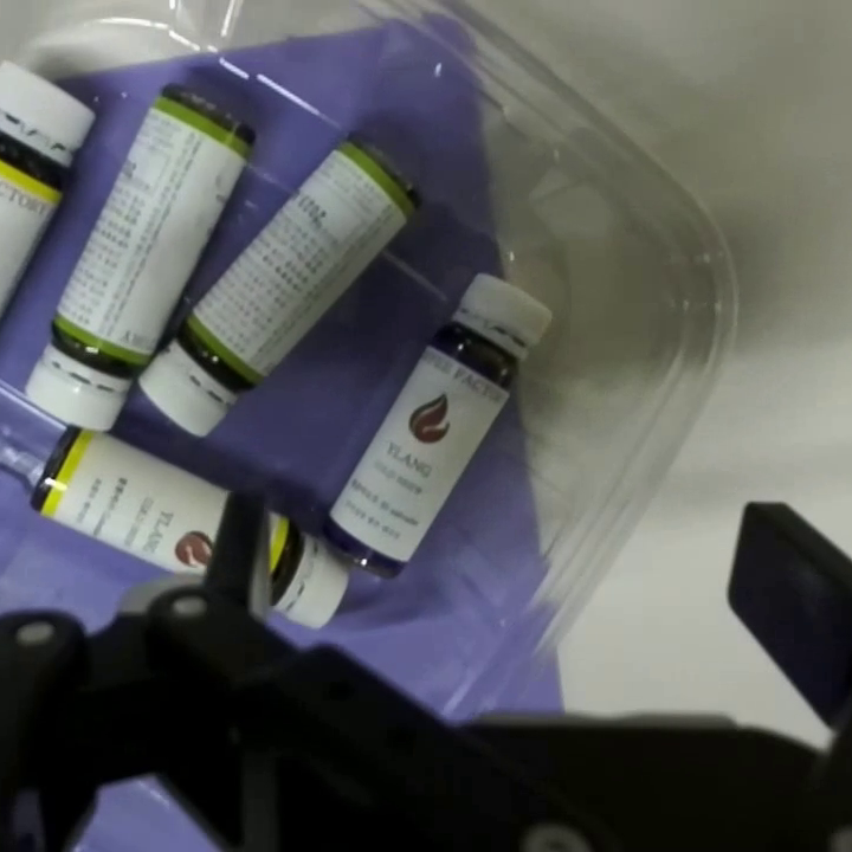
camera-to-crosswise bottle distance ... 8 inches
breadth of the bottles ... 1 inch
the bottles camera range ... 8 inches
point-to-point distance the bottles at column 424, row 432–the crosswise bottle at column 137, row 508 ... 3 inches
